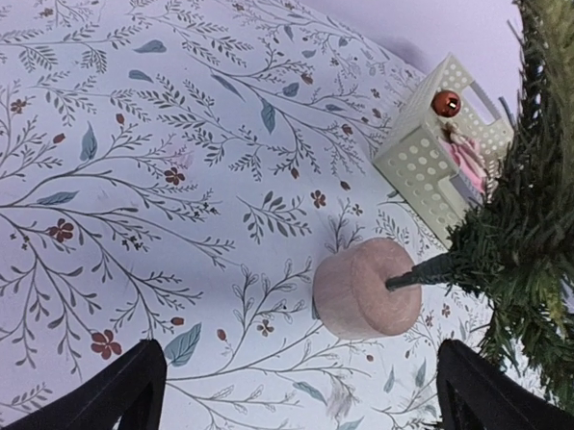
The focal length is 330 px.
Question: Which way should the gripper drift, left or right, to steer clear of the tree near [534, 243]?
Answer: Left.

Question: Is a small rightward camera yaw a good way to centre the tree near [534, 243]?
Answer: Yes.

